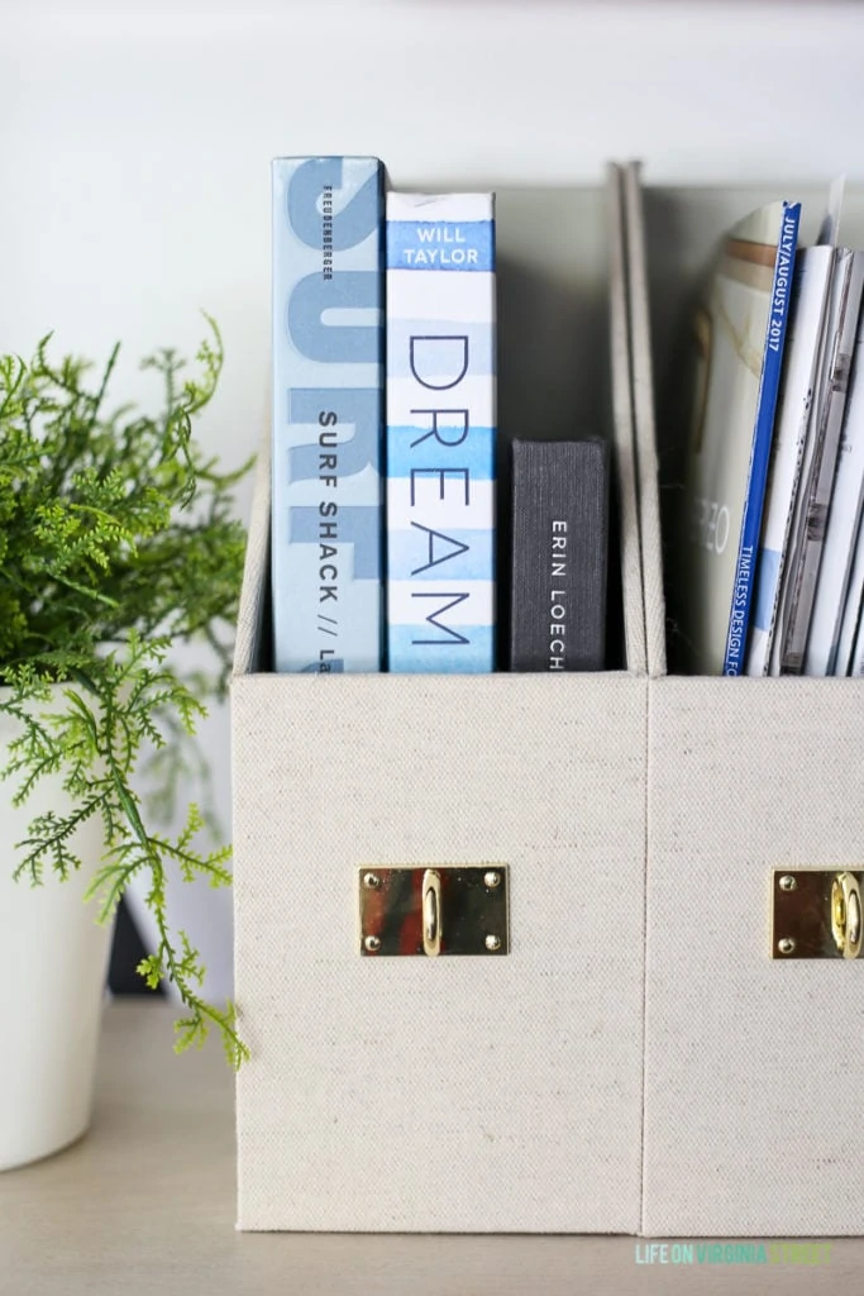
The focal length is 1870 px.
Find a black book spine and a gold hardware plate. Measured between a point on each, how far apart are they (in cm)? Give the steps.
Black book spine: at (559, 554), depth ≈ 56.6 cm
Gold hardware plate: at (434, 910), depth ≈ 55.3 cm
Gap across the image ≈ 11.2 cm
Depth gap = 56.6 - 55.3 = 1.3 cm
Straight-line distance = sqrt(gap across the image^2 + depth gap^2) = sqrt(11.2^2 + 1.3^2) = 11.3 cm
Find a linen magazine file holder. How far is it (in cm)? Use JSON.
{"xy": [449, 792], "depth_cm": 55.3}
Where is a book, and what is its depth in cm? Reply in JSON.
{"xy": [325, 414], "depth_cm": 56.3}
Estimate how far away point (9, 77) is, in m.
0.741
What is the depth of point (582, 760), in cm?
55.2
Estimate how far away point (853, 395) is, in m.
0.566
